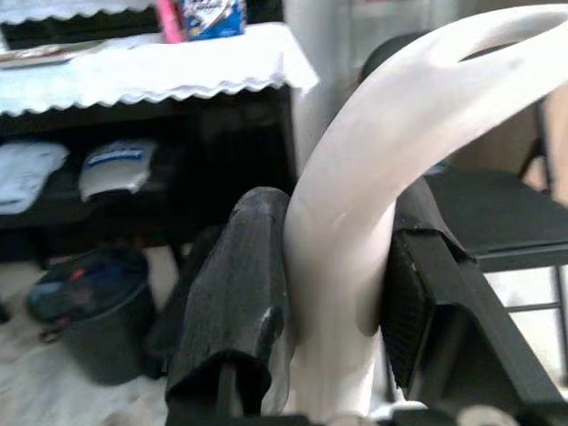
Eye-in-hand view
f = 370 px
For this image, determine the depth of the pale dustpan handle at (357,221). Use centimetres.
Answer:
~6.2 centimetres.
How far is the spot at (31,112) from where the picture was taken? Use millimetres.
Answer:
~849 millimetres.
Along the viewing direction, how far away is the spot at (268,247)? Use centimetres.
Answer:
~6.8 centimetres.
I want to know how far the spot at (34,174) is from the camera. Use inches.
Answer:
~35.5 inches.
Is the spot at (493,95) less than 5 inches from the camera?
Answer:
Yes.
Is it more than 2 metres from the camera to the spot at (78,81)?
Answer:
No.
